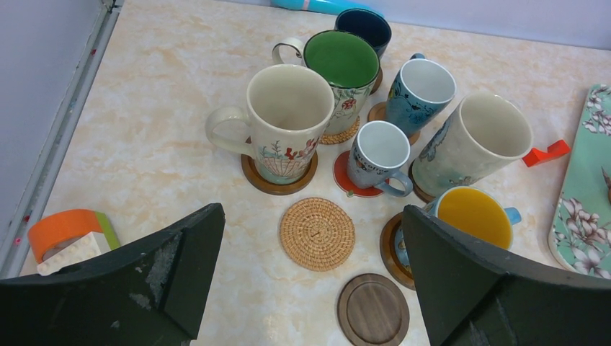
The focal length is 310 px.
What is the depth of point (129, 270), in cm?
7.4
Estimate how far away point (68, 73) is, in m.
0.50
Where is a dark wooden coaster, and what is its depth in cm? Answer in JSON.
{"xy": [372, 309], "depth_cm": 37.5}
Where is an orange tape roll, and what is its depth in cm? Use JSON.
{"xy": [65, 227], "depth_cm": 31.8}
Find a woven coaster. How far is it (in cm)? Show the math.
Position in the image: (317, 233)
Edge pixels: (289, 207), (344, 261)
Size in the image = sqrt((344 - 289)^2 + (261 - 207)^2) = 77 px
Real size: about 10.0 cm
Distance from the camera = focal length * real size / size in the image = 310 * 10.0 / 77 = 40.3 cm
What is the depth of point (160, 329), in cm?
8.8
